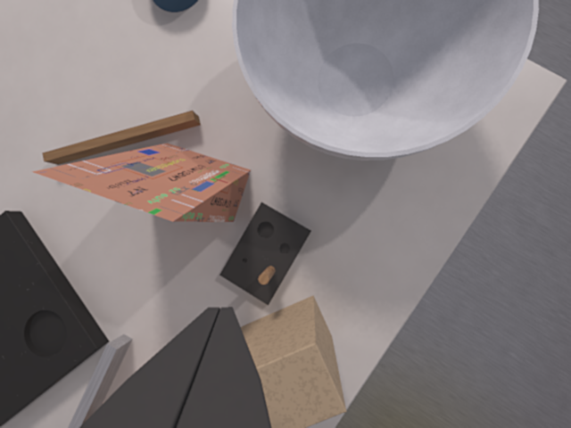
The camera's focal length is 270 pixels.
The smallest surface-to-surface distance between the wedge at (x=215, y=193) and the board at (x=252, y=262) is 1.6cm.
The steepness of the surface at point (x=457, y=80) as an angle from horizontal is 55°.
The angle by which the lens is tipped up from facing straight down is 6°.
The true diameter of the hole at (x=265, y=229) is 1.6cm.
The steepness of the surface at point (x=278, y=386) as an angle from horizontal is 0°.
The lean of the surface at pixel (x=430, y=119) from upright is 37°.
